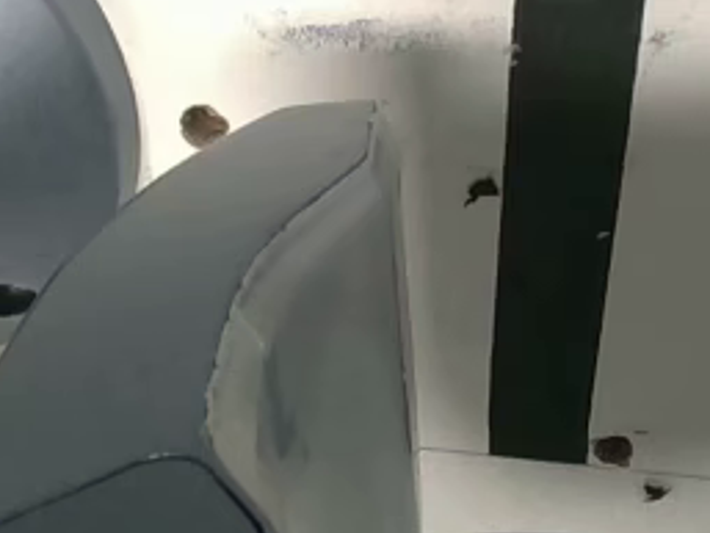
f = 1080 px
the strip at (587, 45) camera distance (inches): 6.6
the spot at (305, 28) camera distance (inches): 6.9
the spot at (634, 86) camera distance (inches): 6.8
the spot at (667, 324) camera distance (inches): 7.8
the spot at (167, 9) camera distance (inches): 7.0
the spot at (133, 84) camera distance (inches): 7.3
